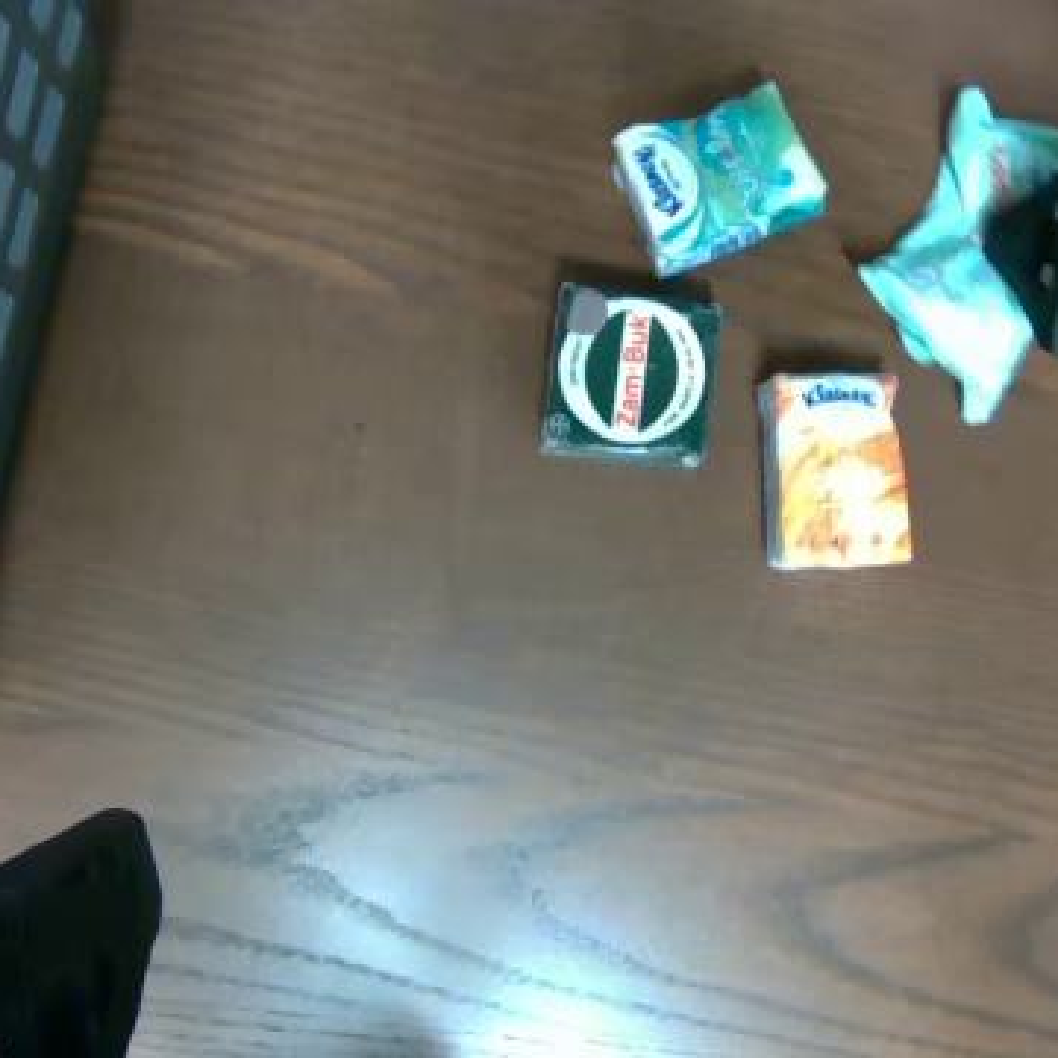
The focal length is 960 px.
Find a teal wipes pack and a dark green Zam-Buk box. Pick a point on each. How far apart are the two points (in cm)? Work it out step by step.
Teal wipes pack: at (715, 171), depth ≈ 35.7 cm
Dark green Zam-Buk box: at (639, 339), depth ≈ 36.2 cm
Difference across the image ≈ 6.8 cm
Depth difference = 36.2 − 35.7 = 0.5 cm
Total distance = √(difference across the image² + depth difference²) = √(6.8² + 0.5²) = 6.8 cm
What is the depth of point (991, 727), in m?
0.389
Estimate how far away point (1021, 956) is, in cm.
38.4
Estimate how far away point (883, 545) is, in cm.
36.2
